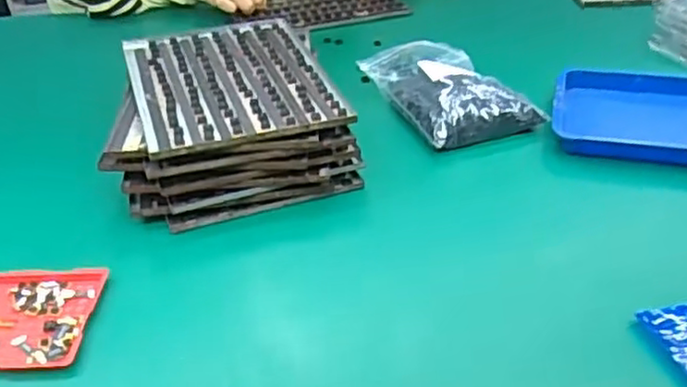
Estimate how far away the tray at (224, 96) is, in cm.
66.5
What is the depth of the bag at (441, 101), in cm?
75.3
